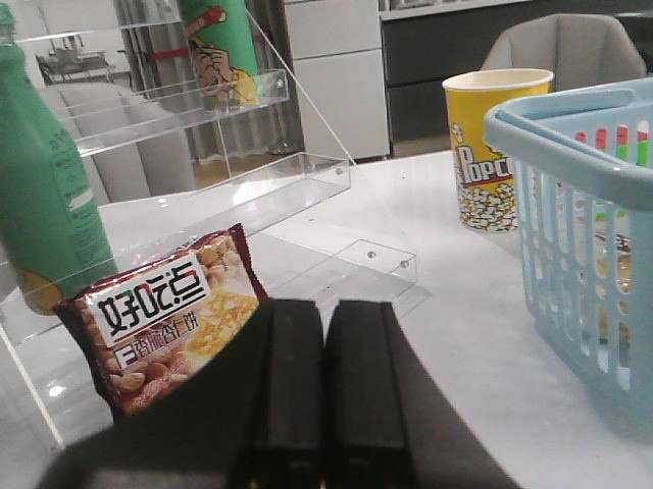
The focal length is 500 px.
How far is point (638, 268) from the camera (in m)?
0.274
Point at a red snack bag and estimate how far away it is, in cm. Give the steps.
Position in the image: (146, 326)
Edge pixels: (88, 361), (255, 277)
Size in pixels = √((255 - 88)² + (361 - 277)²) = 187 px
Actual size ≈ 13.1 cm
Depth = focal length × actual size / size in pixels = 500 × 13.1 / 187 = 35.0 cm
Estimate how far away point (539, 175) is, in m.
0.348
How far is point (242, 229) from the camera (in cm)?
40.5
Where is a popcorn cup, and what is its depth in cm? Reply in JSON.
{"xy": [484, 172], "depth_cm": 58.2}
